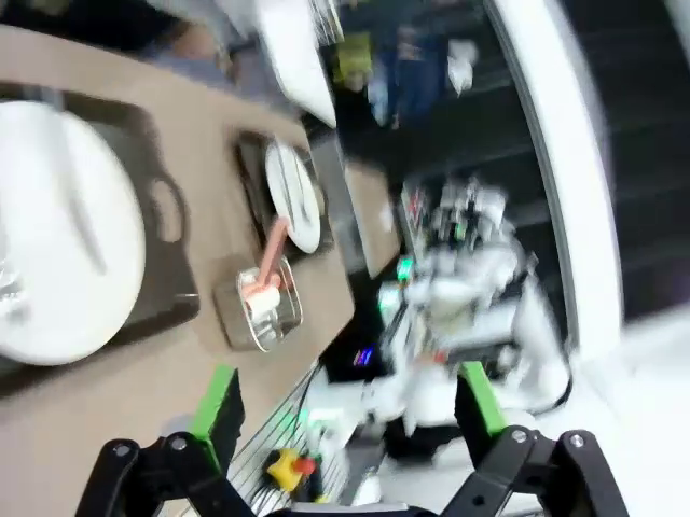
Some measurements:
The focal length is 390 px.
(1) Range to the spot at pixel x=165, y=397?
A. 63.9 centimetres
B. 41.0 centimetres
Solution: B. 41.0 centimetres
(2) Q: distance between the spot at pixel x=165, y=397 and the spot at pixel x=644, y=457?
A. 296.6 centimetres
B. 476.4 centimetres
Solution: A. 296.6 centimetres
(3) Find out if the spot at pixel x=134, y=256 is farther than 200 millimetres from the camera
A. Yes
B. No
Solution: A. Yes
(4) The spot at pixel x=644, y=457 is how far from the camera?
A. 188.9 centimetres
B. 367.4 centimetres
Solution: A. 188.9 centimetres
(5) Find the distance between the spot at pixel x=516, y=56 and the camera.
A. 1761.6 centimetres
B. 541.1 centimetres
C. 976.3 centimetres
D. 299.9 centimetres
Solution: D. 299.9 centimetres
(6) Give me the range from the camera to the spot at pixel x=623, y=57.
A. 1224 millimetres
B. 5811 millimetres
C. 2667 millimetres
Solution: C. 2667 millimetres
